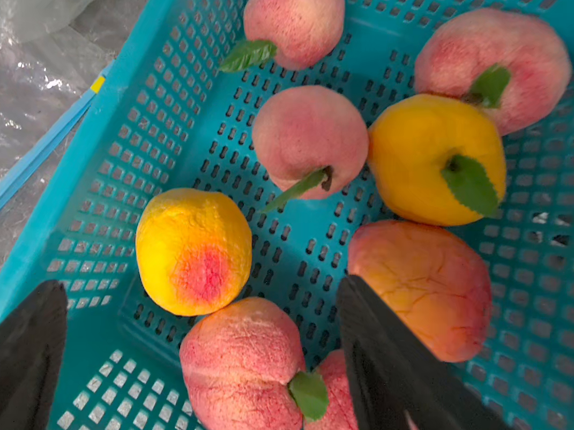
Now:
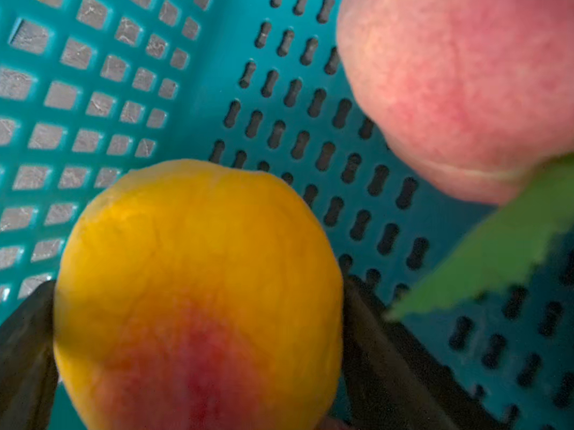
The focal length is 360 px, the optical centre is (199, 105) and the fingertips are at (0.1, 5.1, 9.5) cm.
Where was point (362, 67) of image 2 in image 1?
[257, 145]
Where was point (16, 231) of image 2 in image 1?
[101, 212]
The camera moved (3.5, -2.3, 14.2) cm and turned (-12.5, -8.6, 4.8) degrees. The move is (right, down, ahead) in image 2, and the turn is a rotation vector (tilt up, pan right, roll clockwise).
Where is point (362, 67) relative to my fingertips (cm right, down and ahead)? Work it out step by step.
Match in image 1: (257, 145)
Lens distortion: small
Corrected for the turn = (257, 145) rotated by (12.5, 8.6, -4.8) degrees = (314, 59)
Disparity in x = 314 - 362 = -48 px
Pixels from centre = 314 - 199 = 115 px
Depth = (focal length * move right - pixels from centre * move ahead) / disparity = (360 * 3.5 - 115 * 14.2) / (-48) = (1260 - 1633) / (-48) = -373 / (-48) = 7.8 cm
Right of the camera = (x - centre x) * depth / focal length = (362 - 199) * 7.8 / 360 = 3.5 cm
Down from the camera = (y - centre y) * depth / focal length = (67 - 105) * 7.8 / 360 = -0.8 cm
Offset = (right, down, depth) - fingertips = (3.5, -0.8, 7.8) - (0.1, 5.1, 9.5) = (3.4, -5.9, -1.7) cm
Between the fingers? no
